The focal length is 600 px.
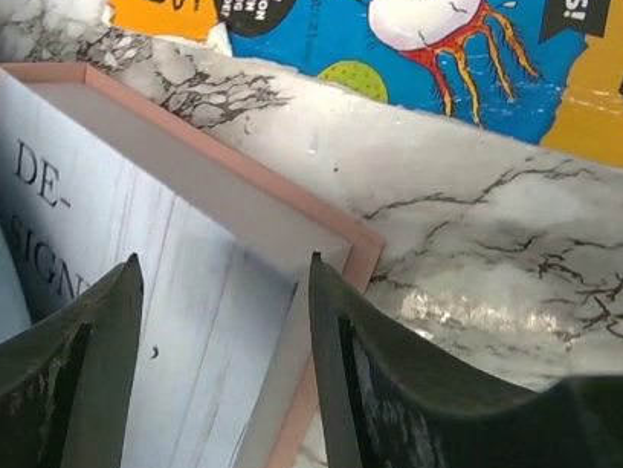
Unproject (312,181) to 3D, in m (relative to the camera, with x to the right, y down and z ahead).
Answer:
(0.000, -0.017, 0.196)

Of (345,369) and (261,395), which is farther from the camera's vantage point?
(261,395)

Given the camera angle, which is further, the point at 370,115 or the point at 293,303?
the point at 370,115

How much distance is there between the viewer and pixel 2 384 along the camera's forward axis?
2.97 inches

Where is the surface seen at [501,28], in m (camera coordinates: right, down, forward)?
(0.040, -0.043, 0.128)

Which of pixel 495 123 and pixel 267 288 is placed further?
pixel 267 288

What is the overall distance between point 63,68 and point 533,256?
18.2 centimetres

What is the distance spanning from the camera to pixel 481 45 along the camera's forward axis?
13.1cm

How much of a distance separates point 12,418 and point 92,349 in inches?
1.31

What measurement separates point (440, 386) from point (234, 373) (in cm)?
10.0

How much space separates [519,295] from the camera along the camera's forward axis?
0.546 ft

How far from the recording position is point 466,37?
133mm

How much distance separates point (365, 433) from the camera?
8.3 centimetres

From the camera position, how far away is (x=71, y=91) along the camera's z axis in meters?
0.219

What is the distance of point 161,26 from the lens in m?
0.180

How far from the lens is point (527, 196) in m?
0.160

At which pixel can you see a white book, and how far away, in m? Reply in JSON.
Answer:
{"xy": [138, 211], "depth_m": 0.178}

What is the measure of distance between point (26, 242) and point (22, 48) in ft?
0.370
